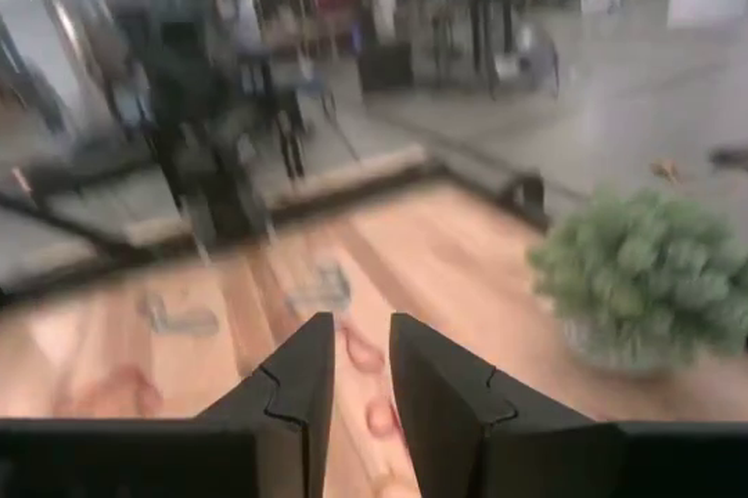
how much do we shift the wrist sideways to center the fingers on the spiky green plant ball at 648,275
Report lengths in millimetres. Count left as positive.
-207
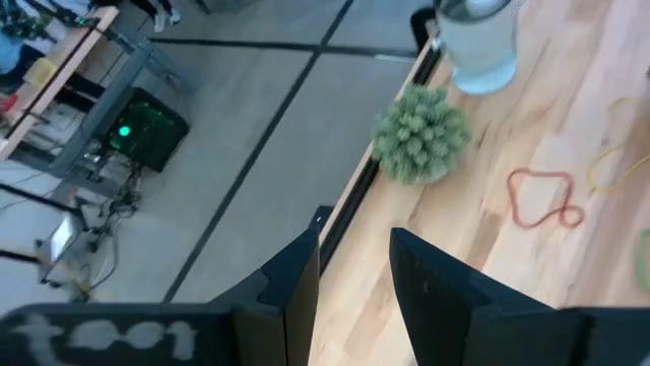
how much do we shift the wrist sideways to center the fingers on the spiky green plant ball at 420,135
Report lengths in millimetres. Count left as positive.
-118
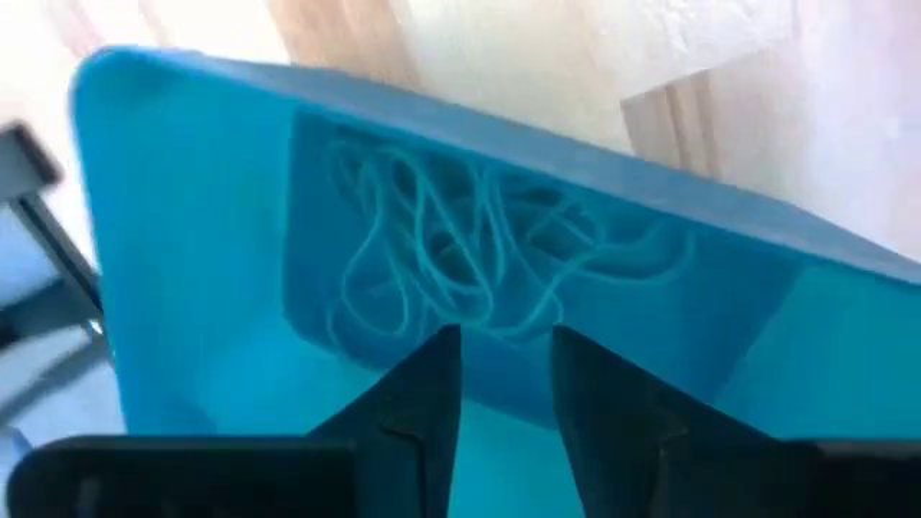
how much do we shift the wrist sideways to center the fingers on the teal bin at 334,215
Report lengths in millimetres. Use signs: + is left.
+55
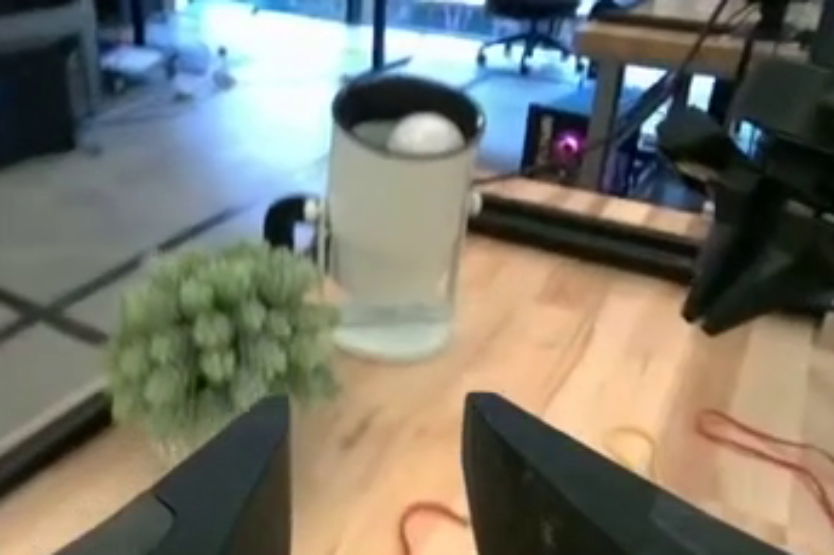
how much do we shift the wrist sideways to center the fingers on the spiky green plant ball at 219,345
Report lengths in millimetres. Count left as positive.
+61
